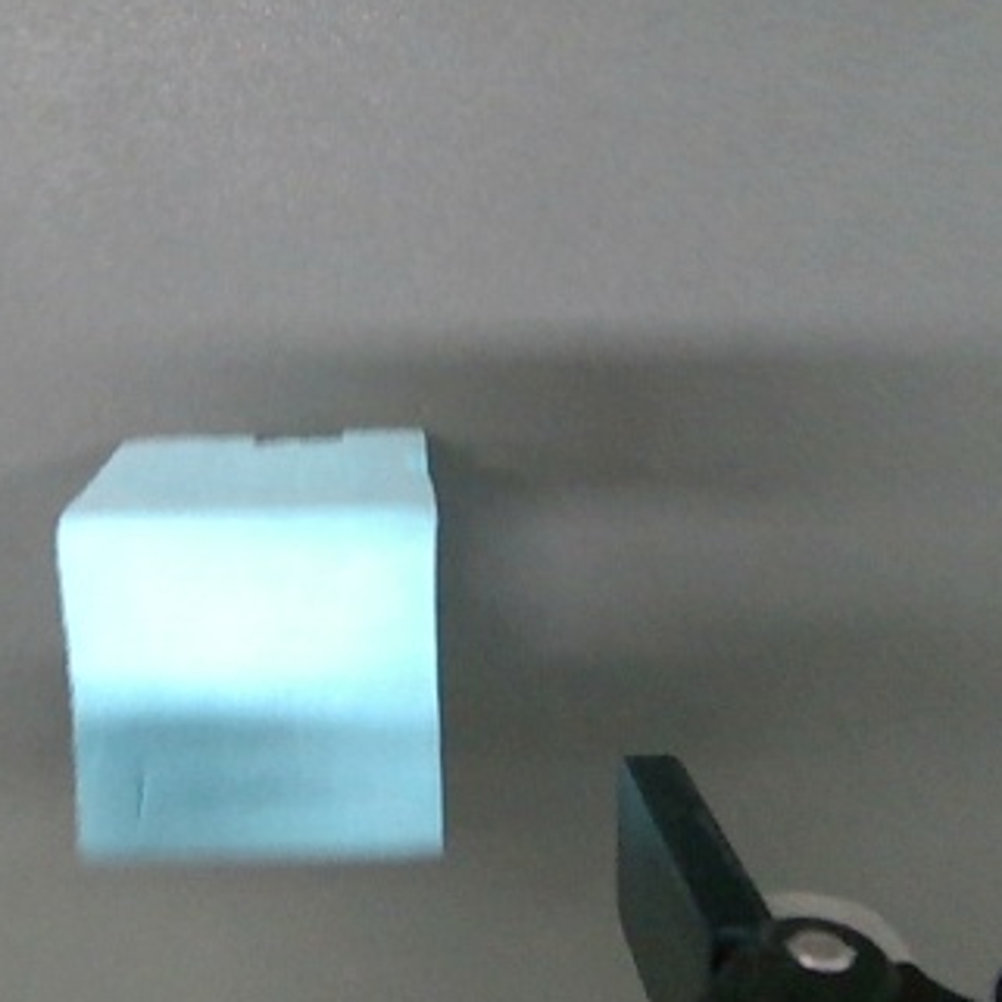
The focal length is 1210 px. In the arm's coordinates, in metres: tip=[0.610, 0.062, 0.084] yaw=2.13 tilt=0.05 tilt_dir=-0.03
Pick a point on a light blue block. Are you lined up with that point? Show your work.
Light blue block: pixel (245, 579)
Going straight down, the gripper lands at: (286, 753)
Error right in the picture ≈ -0.006 m
Error up in the picture ≈ 0.028 m
Picture right, in the arm's axes = (cos(yaw), sin(yaw)) = (cos(2.13), sin(2.13)) = (-0.531, 0.848)
Picture up, in the arm's axes = (-sin(yaw), cos(yaw)) = (-0.848, -0.531)
Move = error right · picture right + error up · picture up = -0.006 · (-0.531, 0.848) + 0.028 · (-0.848, -0.531) = (-0.021, -0.020) m
Goal = tip + move = (0.610, 0.062) + (-0.021, -0.020) = (0.589, 0.042) m
Length of the move = √((-0.021)² + (-0.020)²) = 0.029 m
Lined up (within 0.02 m)? 0.029 ≥ 0.02, so no
